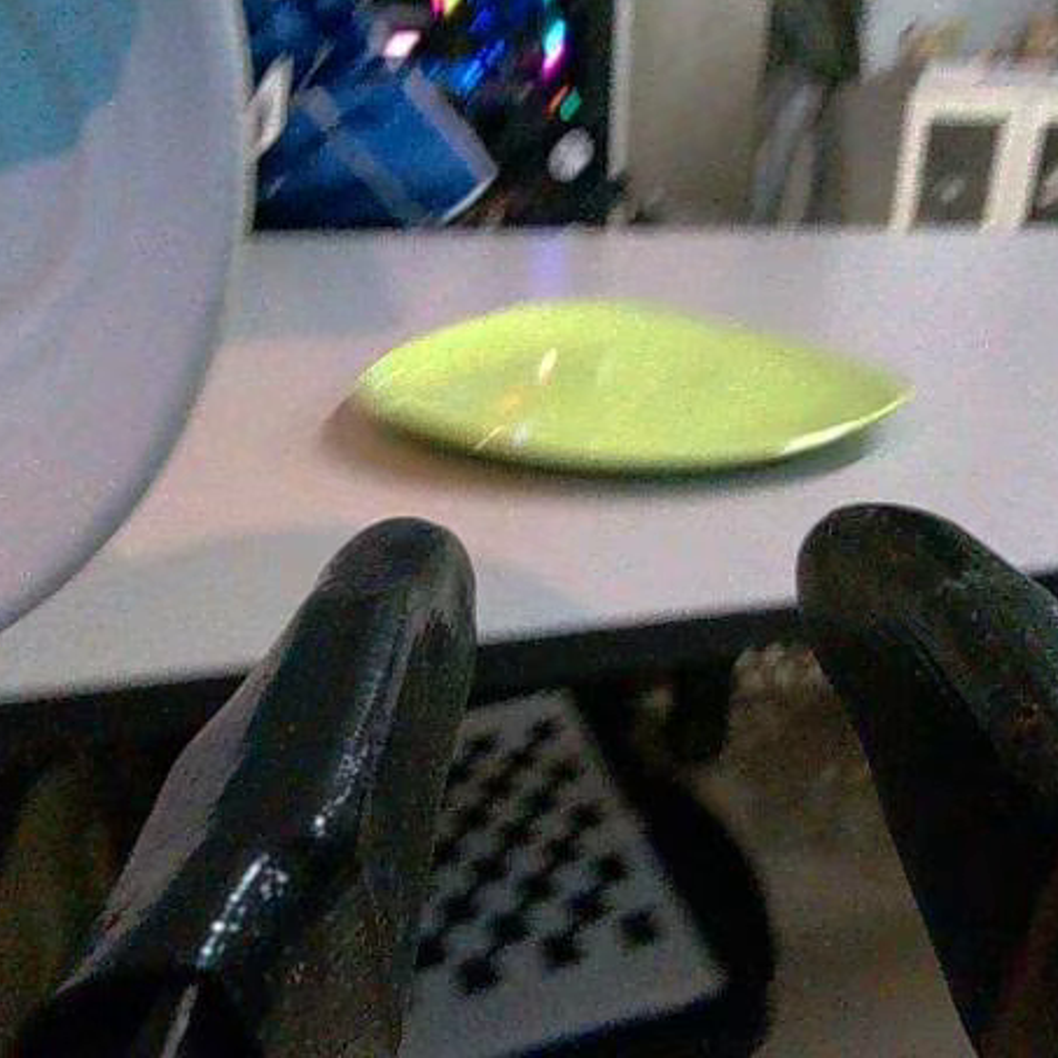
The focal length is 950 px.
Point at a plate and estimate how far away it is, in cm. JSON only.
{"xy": [680, 370], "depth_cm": 46.7}
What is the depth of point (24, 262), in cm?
15.7
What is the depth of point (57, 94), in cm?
15.1
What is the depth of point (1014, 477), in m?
0.352
